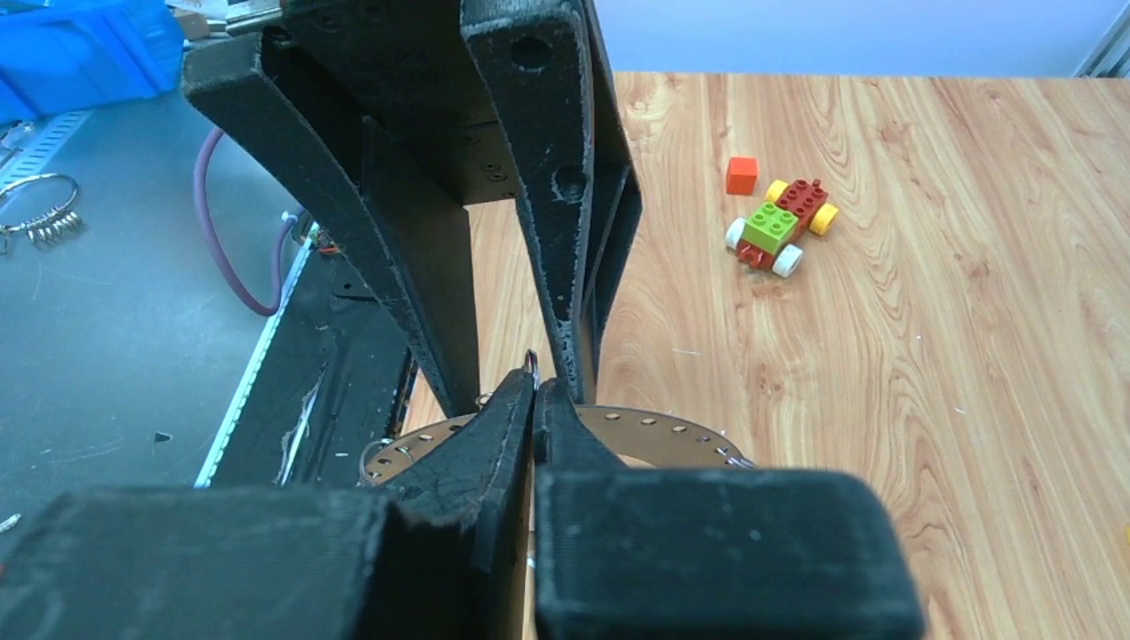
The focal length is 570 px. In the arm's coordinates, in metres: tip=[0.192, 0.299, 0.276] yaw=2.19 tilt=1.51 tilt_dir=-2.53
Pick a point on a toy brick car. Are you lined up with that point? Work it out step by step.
Toy brick car: at (762, 234)
Going straight down, the gripper lands at: (556, 591)
Gap right in the image ≈ 0.169 m
Gap up in the image ≈ 0.256 m
Image right, in the arm's axes = (cos(yaw), sin(yaw)) = (cos(2.19), sin(2.19)) = (-0.580, 0.814)
Image up, in the arm's axes = (-sin(yaw), cos(yaw)) = (-0.814, -0.580)
Move = gap right * image right + gap up * image up = 0.169 * (-0.580, 0.814) + 0.256 * (-0.814, -0.580) = (-0.306, -0.011) m
Target = tip + move = (0.192, 0.299) + (-0.306, -0.011) = (-0.114, 0.288) m
Distance to move = sqrt((-0.306)^2 + (-0.011)^2) = 0.306 m
Lined up (within 0.02 m)? 0.306 >= 0.02, so no
